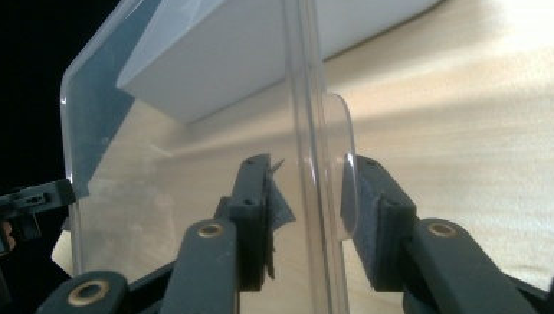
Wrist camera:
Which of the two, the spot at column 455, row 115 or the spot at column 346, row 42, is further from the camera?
spot at column 346, row 42
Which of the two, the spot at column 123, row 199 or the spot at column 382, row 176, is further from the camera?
spot at column 123, row 199
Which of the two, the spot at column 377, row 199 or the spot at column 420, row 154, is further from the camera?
spot at column 420, row 154
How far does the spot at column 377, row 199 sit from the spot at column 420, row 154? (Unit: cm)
9.0
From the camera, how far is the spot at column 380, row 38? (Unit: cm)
20.7
